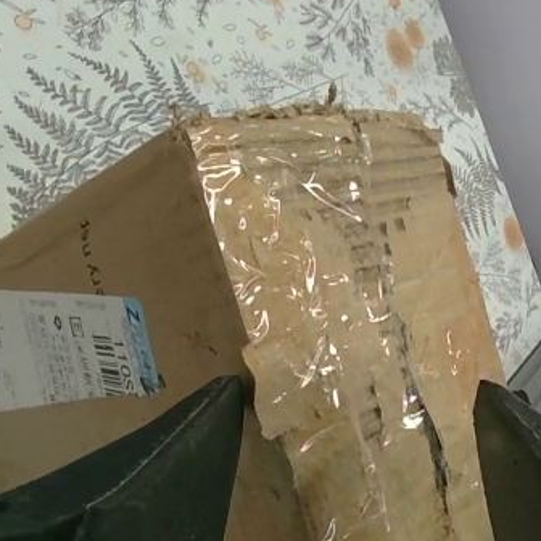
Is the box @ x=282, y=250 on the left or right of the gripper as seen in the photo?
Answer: left
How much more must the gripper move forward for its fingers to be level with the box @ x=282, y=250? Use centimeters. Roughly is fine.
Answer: 3 cm
